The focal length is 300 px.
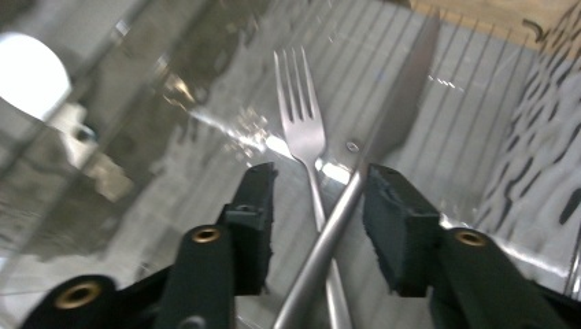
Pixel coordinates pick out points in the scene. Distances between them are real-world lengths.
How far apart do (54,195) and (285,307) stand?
0.119 meters

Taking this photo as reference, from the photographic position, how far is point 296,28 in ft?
0.680

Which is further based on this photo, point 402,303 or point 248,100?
point 248,100

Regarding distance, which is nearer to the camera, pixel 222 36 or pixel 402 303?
pixel 402 303

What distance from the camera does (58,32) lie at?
231 millimetres

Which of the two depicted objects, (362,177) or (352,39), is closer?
(362,177)

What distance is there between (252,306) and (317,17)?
190 millimetres

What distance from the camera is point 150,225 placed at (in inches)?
6.91

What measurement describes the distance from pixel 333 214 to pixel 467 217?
0.072m

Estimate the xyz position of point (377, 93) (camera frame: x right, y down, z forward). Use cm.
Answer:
(5.5, -4.4, 18.7)

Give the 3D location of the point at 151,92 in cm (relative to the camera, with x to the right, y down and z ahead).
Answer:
(-7.2, -3.7, 15.3)

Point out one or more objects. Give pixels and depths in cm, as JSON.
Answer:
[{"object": "table knife", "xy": [403, 103], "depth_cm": 18.3}, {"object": "steel fork", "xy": [298, 117], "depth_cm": 18.6}]

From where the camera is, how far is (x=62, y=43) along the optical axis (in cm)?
22.7

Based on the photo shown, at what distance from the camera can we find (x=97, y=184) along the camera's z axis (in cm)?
15.0

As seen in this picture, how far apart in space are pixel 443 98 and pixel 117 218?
0.682 feet

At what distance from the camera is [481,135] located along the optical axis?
0.563ft

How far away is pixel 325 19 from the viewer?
0.682ft

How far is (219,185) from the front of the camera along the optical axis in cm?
17.8
